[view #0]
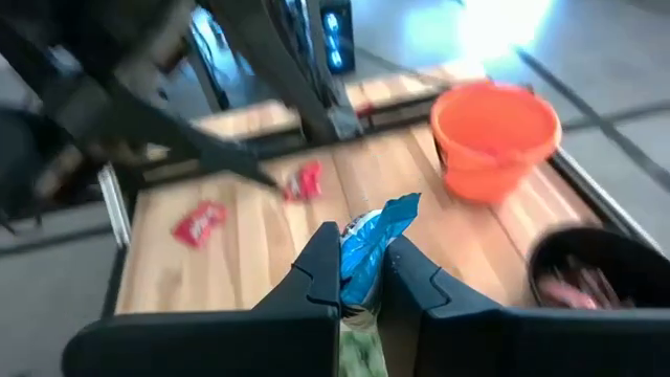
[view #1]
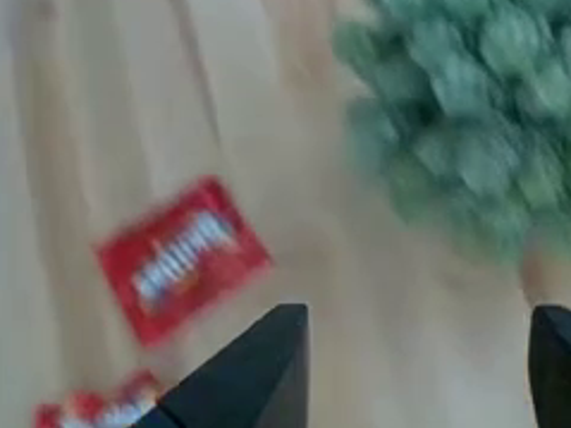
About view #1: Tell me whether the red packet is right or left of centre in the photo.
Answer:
left
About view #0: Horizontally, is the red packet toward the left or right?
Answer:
left
